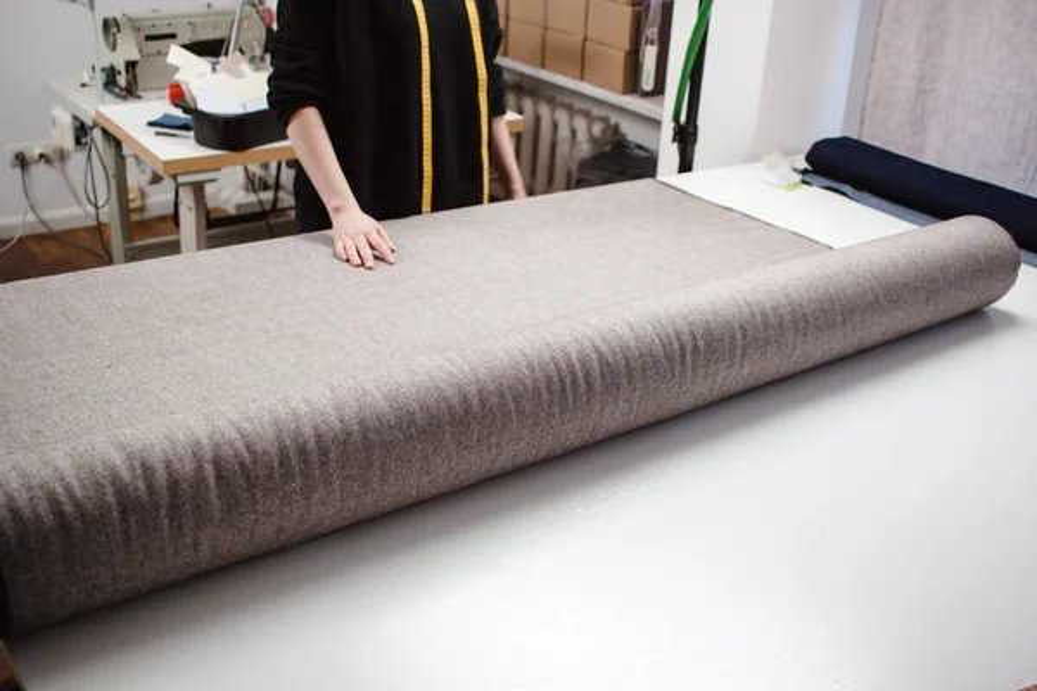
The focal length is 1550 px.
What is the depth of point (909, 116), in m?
3.85
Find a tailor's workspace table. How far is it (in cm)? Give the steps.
Position in the image: (165, 161)
Endpoints: (57, 102), (521, 130)
Apparent size = √((521 − 57)² + (130 − 102)²) = 465 px
Real size ≈ 120.0 cm
Depth = focal length × real size / apparent size = 1550 × 120.0 / 465 = 400.0 cm
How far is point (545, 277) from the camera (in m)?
2.94
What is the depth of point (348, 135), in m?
3.23
